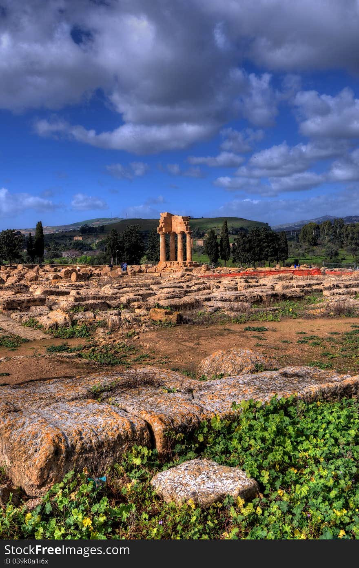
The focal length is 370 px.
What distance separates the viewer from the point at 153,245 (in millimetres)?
58688

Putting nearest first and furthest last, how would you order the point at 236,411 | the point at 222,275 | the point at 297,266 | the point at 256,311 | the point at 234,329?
the point at 236,411, the point at 234,329, the point at 256,311, the point at 222,275, the point at 297,266

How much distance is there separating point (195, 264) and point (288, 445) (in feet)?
121

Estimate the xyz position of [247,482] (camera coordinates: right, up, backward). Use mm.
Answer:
(618, -1794, -3334)

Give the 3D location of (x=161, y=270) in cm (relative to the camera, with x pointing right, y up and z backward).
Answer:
(-192, 140, -3906)

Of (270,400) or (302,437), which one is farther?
(270,400)

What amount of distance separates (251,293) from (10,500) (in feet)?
46.9

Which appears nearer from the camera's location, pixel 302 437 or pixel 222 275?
pixel 302 437

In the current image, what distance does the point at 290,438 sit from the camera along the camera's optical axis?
404 cm

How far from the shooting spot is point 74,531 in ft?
9.55

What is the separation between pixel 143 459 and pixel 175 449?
395mm

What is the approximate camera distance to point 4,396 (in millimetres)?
4957

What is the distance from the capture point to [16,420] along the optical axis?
13.2 feet

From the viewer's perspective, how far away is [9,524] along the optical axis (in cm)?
294

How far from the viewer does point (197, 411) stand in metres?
4.47

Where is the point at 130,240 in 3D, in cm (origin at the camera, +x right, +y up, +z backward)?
(-706, 623, -5341)

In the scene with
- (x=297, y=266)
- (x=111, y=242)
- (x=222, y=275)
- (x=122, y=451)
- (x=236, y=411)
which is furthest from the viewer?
(x=111, y=242)

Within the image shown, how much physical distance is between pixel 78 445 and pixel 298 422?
2523 mm

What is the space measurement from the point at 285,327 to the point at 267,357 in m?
4.21

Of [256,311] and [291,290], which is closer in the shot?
[256,311]

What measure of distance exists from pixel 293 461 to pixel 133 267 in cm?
3718

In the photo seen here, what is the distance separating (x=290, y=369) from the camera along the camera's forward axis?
626 centimetres
